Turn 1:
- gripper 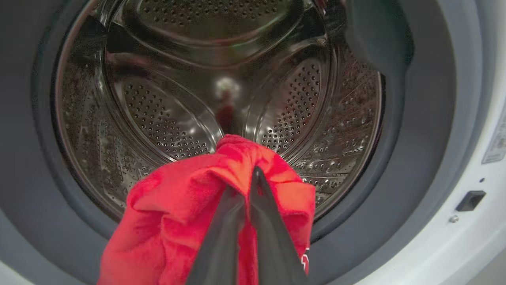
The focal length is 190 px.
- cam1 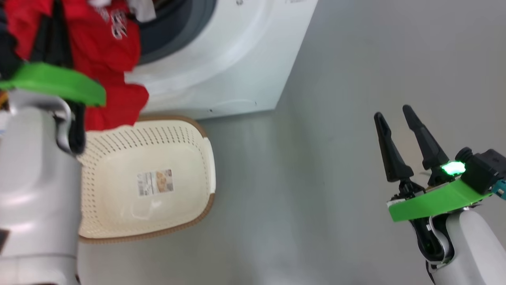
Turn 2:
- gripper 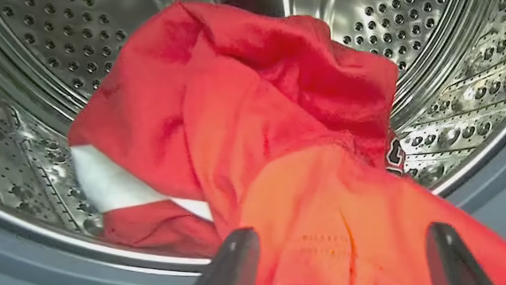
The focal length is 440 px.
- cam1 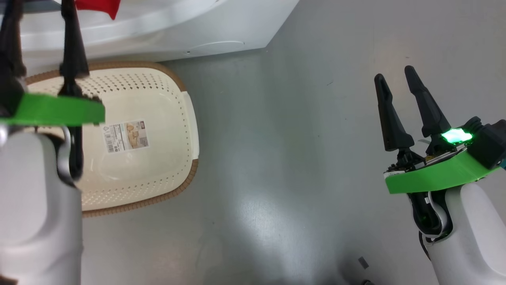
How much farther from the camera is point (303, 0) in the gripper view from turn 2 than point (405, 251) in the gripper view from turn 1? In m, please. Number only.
0.258

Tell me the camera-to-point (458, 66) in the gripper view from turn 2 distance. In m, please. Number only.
0.395

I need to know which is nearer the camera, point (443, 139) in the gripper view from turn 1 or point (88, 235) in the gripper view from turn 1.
point (443, 139) in the gripper view from turn 1

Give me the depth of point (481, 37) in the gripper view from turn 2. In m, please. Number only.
0.374

